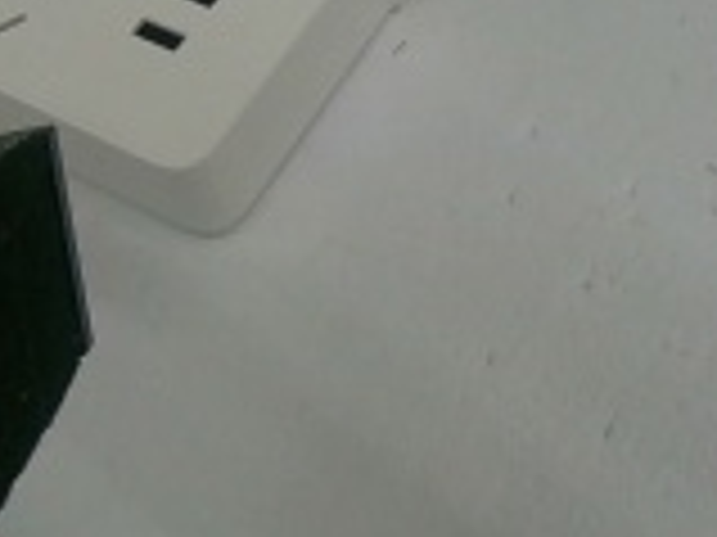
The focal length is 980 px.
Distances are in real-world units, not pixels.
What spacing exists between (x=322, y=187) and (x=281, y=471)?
0.068 m

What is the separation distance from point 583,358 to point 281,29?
0.322 ft

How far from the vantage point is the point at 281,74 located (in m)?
0.217

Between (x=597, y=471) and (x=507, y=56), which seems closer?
(x=597, y=471)

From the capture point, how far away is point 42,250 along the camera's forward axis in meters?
0.095

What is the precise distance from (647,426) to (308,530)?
0.072 metres

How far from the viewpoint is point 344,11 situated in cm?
23.2

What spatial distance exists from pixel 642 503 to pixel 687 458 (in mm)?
13

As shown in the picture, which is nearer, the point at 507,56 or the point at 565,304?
the point at 565,304

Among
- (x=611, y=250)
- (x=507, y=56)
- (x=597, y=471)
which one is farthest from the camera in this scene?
(x=507, y=56)

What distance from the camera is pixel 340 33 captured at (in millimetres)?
234

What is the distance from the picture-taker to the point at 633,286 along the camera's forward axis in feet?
0.700

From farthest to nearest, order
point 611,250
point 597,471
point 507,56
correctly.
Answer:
point 507,56, point 611,250, point 597,471

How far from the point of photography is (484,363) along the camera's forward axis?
0.210 meters

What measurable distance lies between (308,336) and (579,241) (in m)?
0.064

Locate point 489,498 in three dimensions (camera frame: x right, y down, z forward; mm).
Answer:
(27, 46, 197)

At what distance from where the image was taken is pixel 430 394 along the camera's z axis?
20.8cm

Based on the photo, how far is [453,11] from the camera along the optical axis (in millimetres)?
254

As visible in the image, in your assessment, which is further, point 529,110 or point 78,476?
point 529,110

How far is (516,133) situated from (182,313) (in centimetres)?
8.9

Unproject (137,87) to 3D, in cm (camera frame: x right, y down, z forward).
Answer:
(-4.7, -4.0, 21.6)

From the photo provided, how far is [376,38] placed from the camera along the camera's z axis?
9.94 inches

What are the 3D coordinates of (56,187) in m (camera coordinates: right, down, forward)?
(-0.029, -0.008, 0.097)
